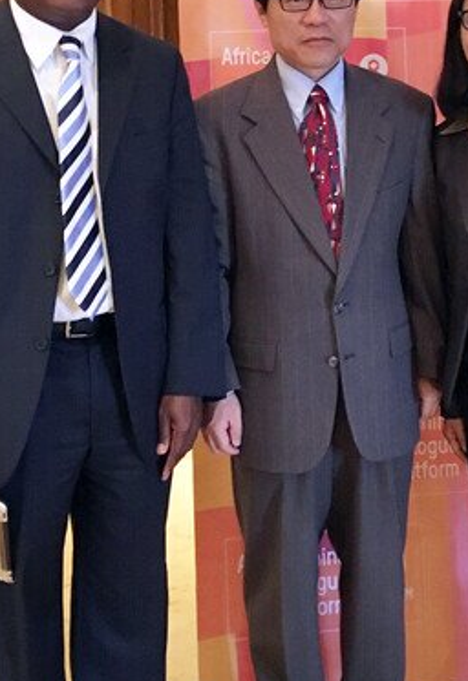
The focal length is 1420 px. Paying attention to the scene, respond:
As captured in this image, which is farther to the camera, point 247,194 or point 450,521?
point 450,521

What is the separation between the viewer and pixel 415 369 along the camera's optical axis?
8.35 feet

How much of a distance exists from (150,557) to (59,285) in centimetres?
51

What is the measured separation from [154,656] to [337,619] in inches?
25.4

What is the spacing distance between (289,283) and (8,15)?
0.65 metres

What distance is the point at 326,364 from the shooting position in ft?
7.98

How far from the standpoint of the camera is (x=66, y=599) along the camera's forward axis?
3.72 metres

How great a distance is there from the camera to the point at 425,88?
2.83 metres

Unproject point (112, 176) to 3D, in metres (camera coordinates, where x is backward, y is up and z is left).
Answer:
(-2.19, 0.25, 0.19)

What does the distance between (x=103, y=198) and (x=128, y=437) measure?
1.28ft

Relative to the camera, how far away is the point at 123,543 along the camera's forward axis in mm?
2362

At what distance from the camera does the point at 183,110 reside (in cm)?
230

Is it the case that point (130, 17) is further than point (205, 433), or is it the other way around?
point (130, 17)

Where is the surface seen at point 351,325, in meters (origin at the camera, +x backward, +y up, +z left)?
(-2.43, 0.03, -0.20)

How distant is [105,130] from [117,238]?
17 centimetres

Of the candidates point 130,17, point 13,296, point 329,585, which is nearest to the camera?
point 13,296

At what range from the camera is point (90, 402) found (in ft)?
7.38

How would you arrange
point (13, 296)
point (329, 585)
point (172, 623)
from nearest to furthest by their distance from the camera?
point (13, 296), point (329, 585), point (172, 623)

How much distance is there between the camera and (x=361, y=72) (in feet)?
8.25

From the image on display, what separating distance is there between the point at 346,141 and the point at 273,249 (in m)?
0.23

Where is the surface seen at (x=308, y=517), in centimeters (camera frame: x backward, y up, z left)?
(-249, -31, -13)

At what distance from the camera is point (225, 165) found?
2.47m

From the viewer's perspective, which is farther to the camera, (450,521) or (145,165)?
(450,521)
